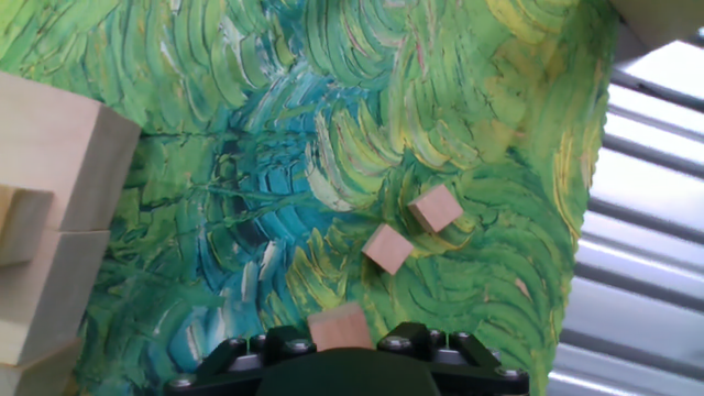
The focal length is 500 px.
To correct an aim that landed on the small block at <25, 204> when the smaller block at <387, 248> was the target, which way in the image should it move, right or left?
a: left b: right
b

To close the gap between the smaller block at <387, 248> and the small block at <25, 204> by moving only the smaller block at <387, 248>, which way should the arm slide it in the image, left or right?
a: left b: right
a

